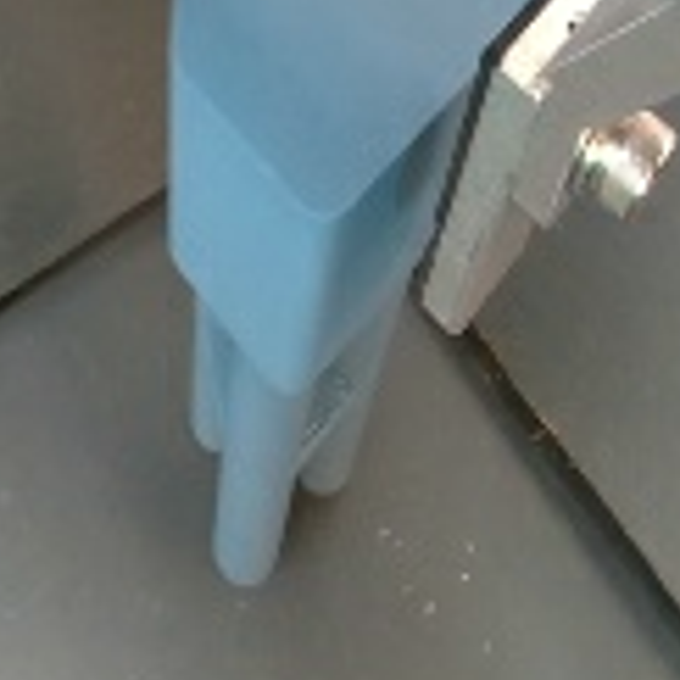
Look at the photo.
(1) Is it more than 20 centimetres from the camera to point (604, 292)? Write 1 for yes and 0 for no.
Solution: 1
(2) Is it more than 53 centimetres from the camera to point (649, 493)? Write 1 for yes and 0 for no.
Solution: 0
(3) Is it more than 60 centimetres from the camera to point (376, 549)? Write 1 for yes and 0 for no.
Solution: 0
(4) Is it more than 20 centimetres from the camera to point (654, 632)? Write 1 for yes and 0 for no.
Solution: 1
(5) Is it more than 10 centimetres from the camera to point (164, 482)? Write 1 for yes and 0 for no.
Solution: 1
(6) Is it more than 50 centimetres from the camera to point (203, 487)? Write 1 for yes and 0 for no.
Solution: 0
